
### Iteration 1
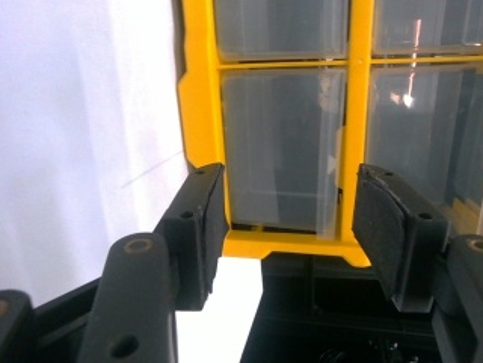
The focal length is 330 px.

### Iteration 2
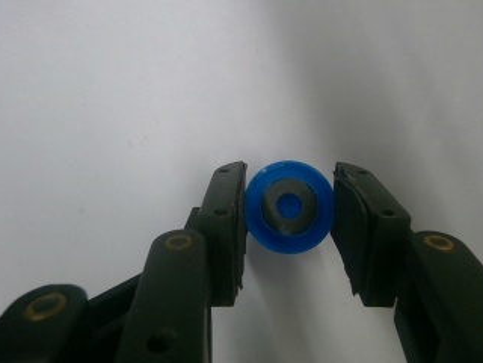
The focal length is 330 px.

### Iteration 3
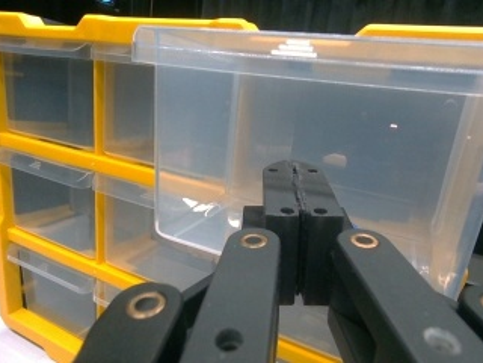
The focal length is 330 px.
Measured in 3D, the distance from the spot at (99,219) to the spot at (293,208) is 22.9 cm.
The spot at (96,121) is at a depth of 25.7 cm.
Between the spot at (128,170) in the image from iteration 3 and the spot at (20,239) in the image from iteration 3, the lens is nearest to the spot at (128,170) in the image from iteration 3.
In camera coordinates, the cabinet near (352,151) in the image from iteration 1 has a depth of 20.3 cm.
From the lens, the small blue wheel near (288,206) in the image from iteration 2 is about 9.8 cm away.
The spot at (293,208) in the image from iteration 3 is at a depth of 8.7 cm.
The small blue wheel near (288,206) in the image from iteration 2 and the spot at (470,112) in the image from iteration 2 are 9.3 cm apart.
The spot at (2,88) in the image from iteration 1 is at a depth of 10.4 cm.
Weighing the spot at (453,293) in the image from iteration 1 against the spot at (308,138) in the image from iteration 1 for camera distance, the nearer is the spot at (453,293) in the image from iteration 1.
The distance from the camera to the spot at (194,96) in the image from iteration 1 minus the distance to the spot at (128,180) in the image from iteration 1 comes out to 4.2 cm.
